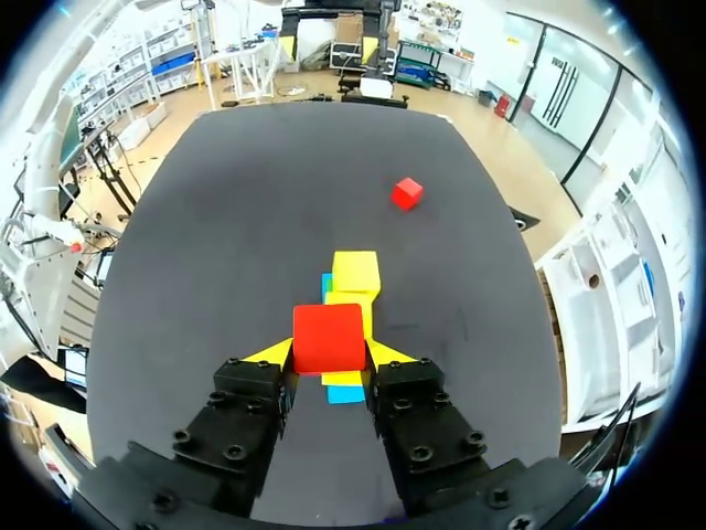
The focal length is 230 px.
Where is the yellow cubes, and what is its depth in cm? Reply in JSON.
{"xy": [355, 273], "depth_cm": 15.6}
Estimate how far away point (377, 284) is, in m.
0.154
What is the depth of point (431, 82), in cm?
263.5
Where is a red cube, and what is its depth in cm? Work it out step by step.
Position in the image: (329, 337)
Edge pixels: (292, 340), (364, 340)
Apparent span = 364 - 292 = 72 px
Actual span ~ 3.3 cm
Depth = focal length * actual span / apparent span = 230 * 3.3 / 72 = 10.5 cm
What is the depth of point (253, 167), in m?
0.338
